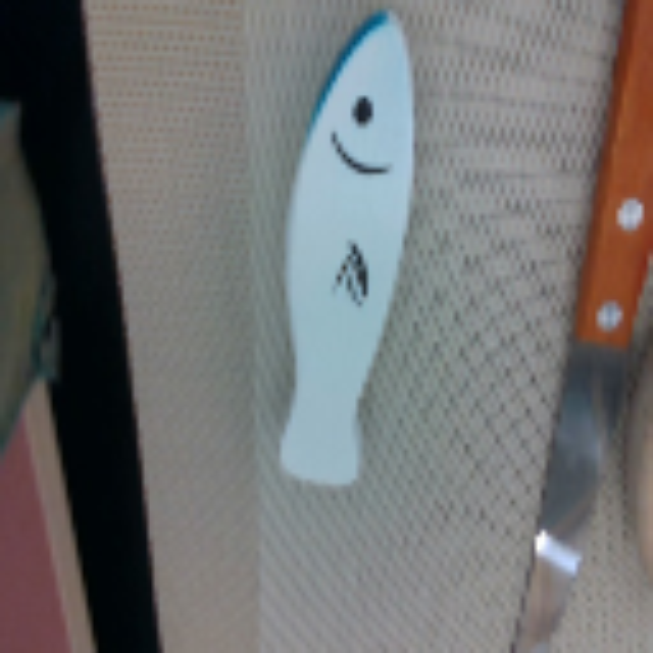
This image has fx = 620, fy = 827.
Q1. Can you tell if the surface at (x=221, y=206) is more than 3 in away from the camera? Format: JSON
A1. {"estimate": true}

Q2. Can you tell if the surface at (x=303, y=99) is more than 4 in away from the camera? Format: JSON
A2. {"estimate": true}

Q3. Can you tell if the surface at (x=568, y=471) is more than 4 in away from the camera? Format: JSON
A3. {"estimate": true}

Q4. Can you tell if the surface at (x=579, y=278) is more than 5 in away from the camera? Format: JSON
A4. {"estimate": true}

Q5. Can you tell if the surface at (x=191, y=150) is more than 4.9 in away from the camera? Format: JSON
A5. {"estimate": true}

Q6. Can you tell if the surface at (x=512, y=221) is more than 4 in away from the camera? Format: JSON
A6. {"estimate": true}

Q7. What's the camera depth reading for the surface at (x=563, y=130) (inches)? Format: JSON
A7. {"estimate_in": 6.9}

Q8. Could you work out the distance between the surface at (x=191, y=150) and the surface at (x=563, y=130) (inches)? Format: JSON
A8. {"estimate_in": 4.1}

